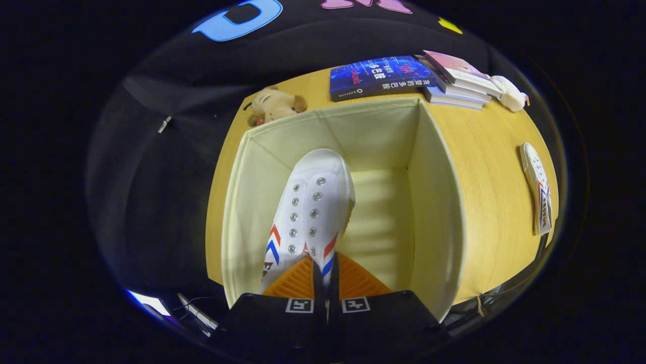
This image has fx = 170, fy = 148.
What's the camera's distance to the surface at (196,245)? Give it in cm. It's 58.4 centimeters away.
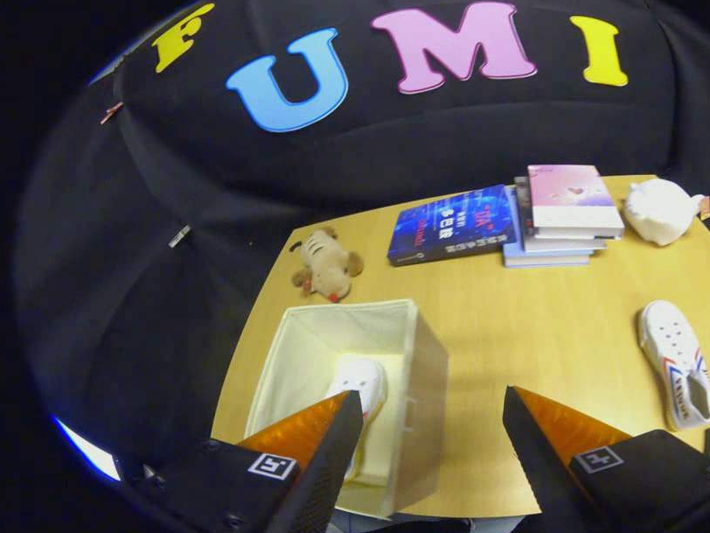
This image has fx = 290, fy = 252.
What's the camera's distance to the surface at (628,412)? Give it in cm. It's 19.2 centimeters away.
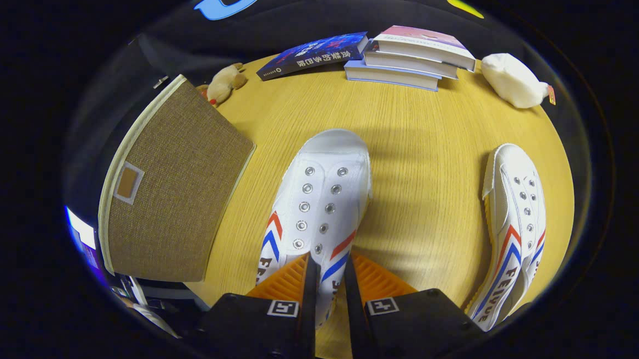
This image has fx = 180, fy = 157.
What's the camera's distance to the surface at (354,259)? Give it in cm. It's 12.2 centimeters away.
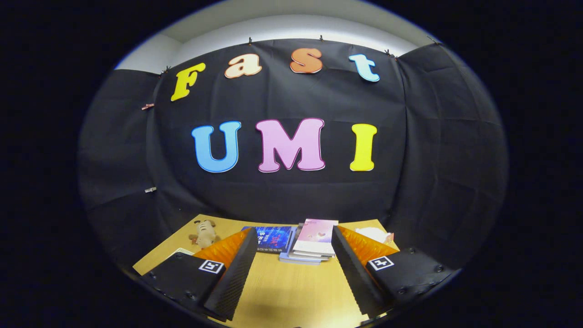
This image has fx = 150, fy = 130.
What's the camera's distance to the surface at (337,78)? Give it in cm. It's 70.7 centimeters away.
